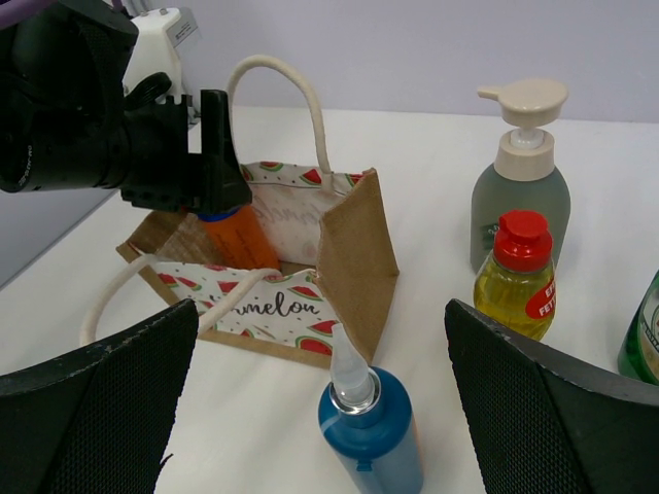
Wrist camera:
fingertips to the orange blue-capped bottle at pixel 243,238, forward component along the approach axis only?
About 208mm.

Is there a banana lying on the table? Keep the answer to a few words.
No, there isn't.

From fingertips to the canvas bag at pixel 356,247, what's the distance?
About 237mm.

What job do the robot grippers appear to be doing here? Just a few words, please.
Moving bottles into or out of a bag

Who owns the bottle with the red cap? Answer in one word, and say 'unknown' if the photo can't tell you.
Unknown

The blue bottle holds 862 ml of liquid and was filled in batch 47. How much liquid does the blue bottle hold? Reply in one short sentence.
The blue bottle holds 862 ml of liquid.

